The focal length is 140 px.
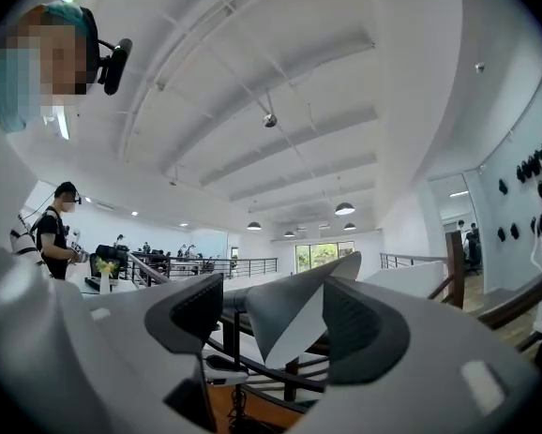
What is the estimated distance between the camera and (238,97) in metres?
2.29

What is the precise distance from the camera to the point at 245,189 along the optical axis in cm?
588.6

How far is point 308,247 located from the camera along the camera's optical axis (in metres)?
6.67

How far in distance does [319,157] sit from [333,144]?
60.8cm

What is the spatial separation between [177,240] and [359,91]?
774.1cm

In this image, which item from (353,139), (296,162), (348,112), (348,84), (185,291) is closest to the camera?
(185,291)

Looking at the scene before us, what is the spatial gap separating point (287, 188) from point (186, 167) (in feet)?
12.49

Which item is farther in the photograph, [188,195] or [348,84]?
[188,195]

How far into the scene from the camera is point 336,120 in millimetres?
2801

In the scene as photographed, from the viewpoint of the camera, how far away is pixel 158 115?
225.4 centimetres

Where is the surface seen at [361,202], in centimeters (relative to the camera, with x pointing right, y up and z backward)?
(429.2, 62.4, -605.3)

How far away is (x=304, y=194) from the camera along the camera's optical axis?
587.9cm

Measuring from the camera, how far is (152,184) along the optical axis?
4.35 meters

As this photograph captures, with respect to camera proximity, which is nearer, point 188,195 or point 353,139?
point 353,139

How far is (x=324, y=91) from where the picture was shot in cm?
209.8

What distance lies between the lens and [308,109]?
2.56 meters

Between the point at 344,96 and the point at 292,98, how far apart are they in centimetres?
111.4

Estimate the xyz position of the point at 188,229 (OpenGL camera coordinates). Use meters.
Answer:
(-3.678, -0.576, -5.800)

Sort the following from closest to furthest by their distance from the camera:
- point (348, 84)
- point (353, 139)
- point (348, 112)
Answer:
point (348, 84)
point (348, 112)
point (353, 139)

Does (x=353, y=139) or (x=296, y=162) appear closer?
(x=353, y=139)

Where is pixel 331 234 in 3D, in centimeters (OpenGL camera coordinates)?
(298.6, -90.4, -671.4)

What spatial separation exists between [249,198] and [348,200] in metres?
4.37

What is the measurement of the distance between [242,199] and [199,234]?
256.3cm
